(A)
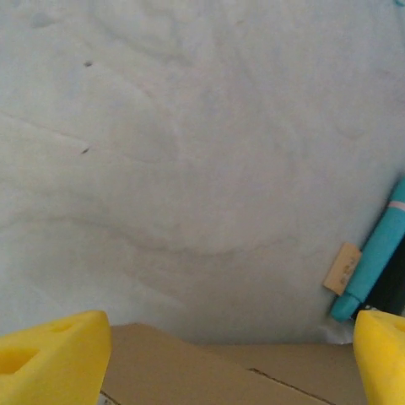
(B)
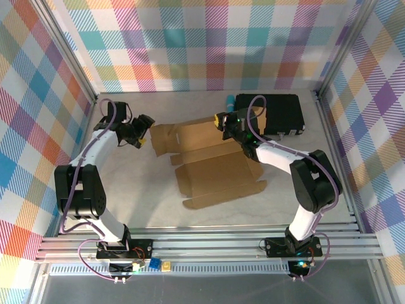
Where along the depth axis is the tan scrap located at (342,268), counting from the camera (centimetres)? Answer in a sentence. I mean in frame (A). The depth of the tan scrap located at (342,268) is 40.5 cm.
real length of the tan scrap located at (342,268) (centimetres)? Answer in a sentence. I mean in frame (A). From one end to the other, the tan scrap located at (342,268) is roughly 6.3 cm.
